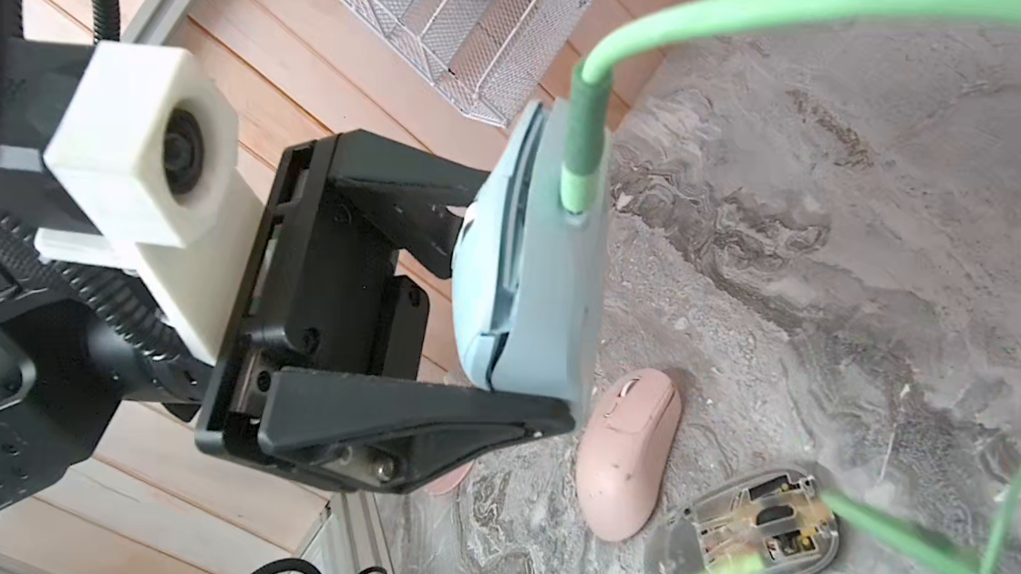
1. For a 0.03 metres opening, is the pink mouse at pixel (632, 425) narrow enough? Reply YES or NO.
NO
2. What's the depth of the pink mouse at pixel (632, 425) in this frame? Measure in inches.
I'd say 15.7 inches.
